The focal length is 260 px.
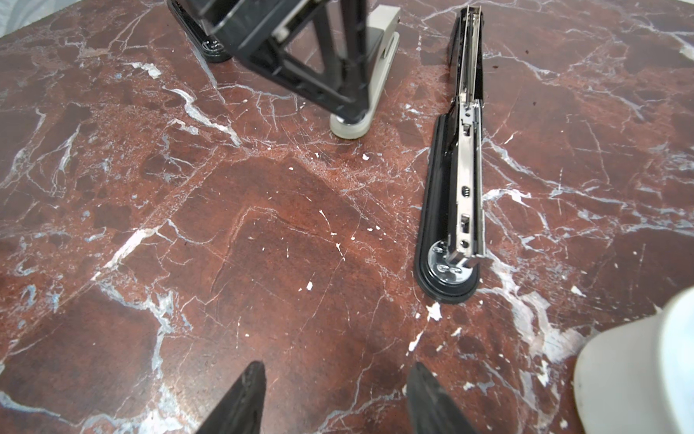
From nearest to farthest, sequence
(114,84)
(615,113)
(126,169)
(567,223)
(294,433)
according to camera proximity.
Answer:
(294,433), (567,223), (126,169), (615,113), (114,84)

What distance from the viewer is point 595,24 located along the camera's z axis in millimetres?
324

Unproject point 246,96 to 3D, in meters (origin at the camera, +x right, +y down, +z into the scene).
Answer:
(-0.105, -0.116, 0.269)

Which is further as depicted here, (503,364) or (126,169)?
(126,169)

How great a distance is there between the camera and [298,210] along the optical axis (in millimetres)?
207

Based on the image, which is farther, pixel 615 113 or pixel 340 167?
pixel 615 113

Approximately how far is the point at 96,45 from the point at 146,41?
0.203 feet

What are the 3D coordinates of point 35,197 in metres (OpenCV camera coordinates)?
(-0.267, -0.016, 0.211)

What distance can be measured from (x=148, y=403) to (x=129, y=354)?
0.104ft

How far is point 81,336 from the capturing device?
16.1cm

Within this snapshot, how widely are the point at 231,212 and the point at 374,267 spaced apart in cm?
11.9

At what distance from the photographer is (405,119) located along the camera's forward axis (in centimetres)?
25.4

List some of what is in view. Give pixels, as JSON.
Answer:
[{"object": "tub", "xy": [655, 372]}]

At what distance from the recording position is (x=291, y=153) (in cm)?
23.4

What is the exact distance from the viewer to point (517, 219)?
205 mm

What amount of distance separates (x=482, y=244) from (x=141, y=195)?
25.9 cm

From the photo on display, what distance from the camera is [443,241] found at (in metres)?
0.184

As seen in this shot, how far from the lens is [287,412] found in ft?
0.477
